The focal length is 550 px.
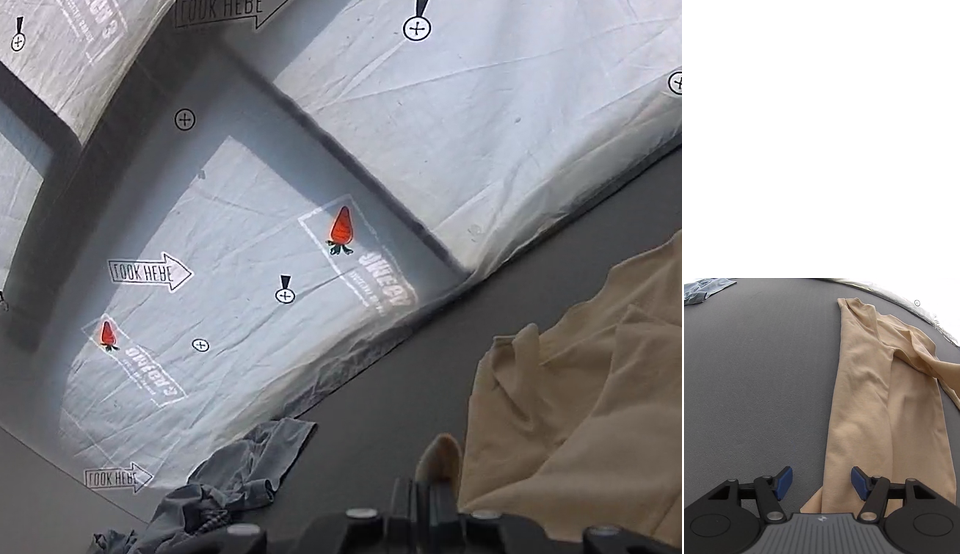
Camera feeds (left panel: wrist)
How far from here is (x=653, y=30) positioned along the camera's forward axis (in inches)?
19.17

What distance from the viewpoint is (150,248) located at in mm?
767

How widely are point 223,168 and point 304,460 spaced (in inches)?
15.68

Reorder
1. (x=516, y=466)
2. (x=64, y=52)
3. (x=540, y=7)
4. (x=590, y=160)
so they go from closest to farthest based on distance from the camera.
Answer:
1. (x=516, y=466)
2. (x=540, y=7)
3. (x=590, y=160)
4. (x=64, y=52)

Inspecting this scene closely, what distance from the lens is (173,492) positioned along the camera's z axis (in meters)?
0.784

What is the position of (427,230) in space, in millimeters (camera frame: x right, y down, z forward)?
(104, -57, 657)

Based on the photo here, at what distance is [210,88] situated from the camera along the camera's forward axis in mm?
616

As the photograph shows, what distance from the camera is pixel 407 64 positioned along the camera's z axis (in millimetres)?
554

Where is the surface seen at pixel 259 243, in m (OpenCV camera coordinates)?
(-0.108, -0.047, 0.726)

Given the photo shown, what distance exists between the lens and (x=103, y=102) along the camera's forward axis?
66.2cm

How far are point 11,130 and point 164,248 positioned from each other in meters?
0.330

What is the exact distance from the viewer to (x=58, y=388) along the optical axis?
991 millimetres

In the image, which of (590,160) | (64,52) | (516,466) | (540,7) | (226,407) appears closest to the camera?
(516,466)

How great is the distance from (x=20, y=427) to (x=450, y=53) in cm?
100.7

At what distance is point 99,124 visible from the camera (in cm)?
67.4

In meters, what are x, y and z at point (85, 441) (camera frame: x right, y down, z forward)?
(-0.533, 0.311, 0.996)

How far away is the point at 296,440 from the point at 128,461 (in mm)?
462

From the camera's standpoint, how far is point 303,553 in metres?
0.078

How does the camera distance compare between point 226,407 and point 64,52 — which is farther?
point 226,407

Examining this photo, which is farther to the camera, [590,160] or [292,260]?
[292,260]

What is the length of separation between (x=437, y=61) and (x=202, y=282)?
0.451 meters

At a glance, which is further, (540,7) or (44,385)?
(44,385)

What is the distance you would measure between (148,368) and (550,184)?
0.711 m
